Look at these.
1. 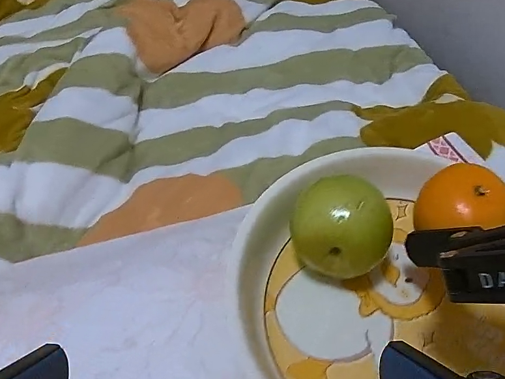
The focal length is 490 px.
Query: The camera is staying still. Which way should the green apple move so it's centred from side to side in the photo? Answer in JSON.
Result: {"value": "left"}
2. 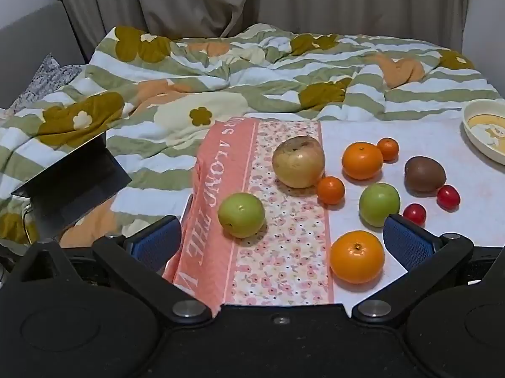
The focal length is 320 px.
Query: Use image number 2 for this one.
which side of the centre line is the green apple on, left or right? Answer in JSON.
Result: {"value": "right"}
